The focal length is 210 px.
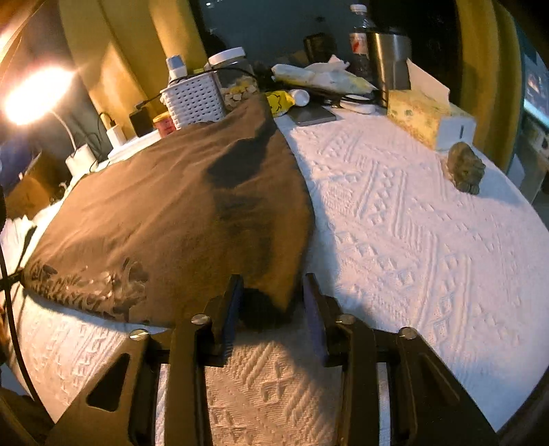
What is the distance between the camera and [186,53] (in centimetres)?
28.9

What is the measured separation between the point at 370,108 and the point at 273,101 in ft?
0.539

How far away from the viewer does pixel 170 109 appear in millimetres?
311

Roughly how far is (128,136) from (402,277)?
0.612m

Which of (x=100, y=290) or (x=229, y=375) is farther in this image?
(x=100, y=290)

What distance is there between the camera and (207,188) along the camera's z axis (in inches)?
7.38

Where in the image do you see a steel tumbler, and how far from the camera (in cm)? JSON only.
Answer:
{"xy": [391, 65], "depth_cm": 24.1}

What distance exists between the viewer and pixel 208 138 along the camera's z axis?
0.277 m

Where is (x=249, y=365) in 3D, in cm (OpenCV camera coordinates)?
(-1.2, 7.9, 9.7)

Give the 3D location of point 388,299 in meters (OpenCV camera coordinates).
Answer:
(0.070, 0.045, 0.106)

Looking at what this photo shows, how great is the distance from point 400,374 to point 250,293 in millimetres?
94

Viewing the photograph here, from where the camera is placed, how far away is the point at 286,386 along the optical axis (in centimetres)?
8.6

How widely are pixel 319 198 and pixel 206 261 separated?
10.6cm

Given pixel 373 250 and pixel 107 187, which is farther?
pixel 107 187

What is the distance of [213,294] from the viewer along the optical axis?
0.406 feet

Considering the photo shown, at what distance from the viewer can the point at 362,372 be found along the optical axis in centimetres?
4.8

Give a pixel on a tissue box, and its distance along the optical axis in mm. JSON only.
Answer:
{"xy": [425, 116], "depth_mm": 185}

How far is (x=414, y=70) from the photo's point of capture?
0.188 meters

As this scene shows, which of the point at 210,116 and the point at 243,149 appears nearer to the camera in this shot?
the point at 243,149
